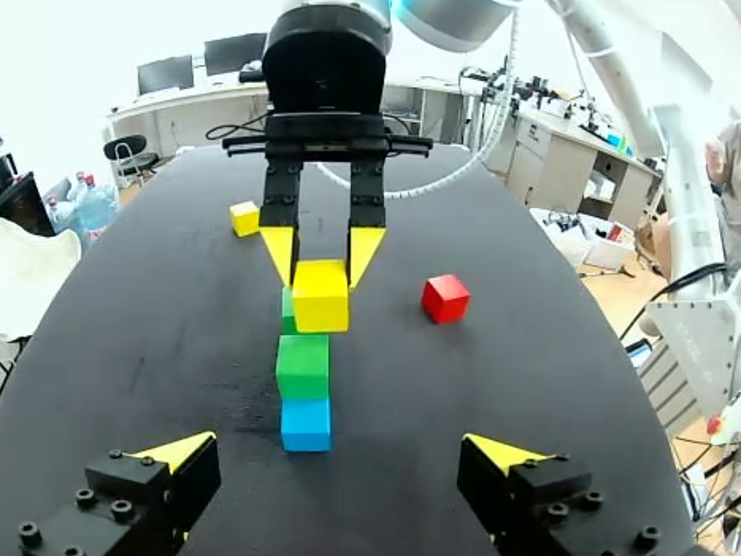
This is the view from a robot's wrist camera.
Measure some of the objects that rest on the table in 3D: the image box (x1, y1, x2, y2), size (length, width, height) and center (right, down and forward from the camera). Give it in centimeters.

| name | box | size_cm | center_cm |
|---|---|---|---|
| blue cube | [281, 399, 332, 451] | [2.8, 2.7, 3.1] | [-4.0, 9.8, 19.7] |
| red cube | [422, 275, 470, 324] | [3.2, 3.0, 3.1] | [6.8, 2.2, 30.4] |

